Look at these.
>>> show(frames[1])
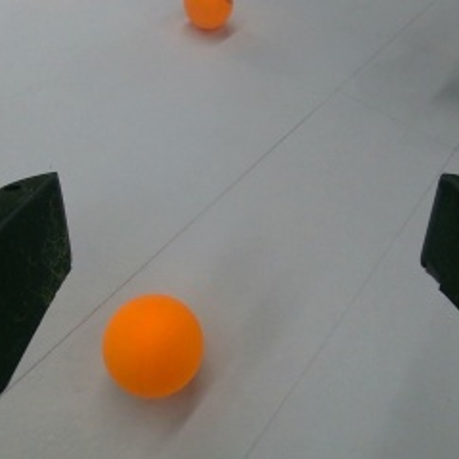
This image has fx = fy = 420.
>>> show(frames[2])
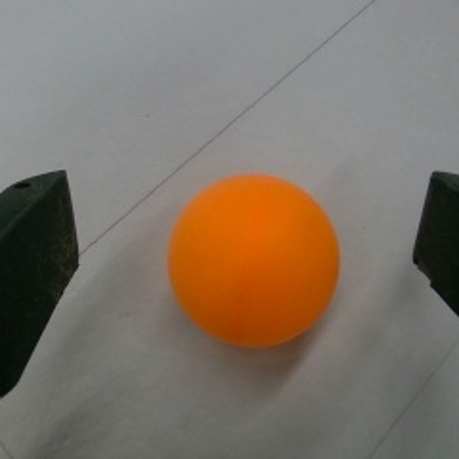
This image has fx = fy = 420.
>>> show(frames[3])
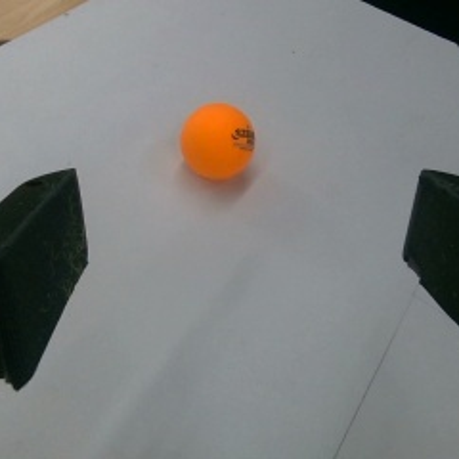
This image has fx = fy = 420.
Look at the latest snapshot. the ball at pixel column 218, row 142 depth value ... 204 millimetres
